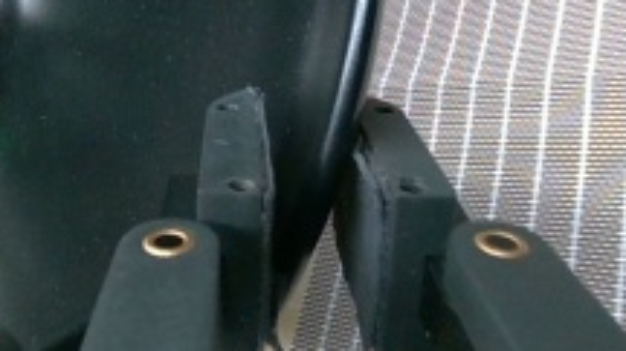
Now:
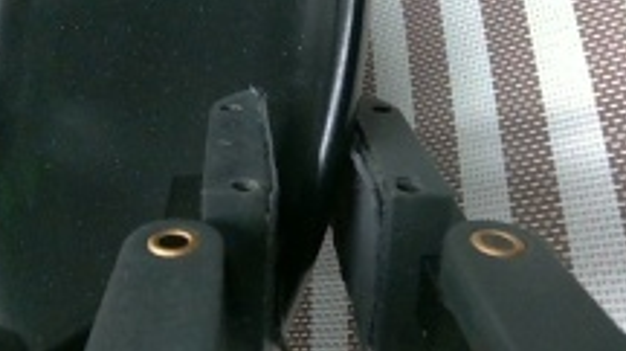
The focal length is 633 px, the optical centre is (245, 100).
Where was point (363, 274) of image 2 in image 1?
on the gripper
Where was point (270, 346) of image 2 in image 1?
on the gripper
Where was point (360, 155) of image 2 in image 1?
on the gripper
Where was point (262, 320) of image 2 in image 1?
on the gripper
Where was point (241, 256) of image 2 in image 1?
on the gripper
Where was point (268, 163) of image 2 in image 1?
on the gripper
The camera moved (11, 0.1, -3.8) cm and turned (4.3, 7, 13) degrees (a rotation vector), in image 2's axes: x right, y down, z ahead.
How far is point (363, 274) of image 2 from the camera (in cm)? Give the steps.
In image 1: it moves with the camera, so can't triangulate
Depth ≈ 8.0 cm
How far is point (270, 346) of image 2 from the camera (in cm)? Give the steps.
In image 1: it moves with the camera, so can't triangulate
Depth ≈ 8.0 cm
